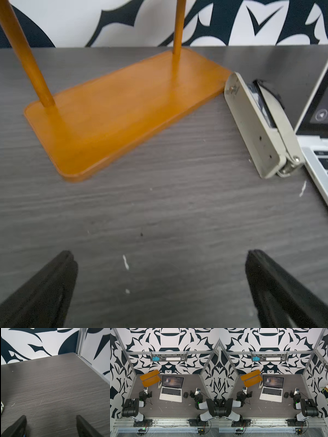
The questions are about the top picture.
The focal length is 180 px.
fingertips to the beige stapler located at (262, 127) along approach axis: 4.8 in
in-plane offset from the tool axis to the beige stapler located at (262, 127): right: 4.3 in / up: 1.1 in
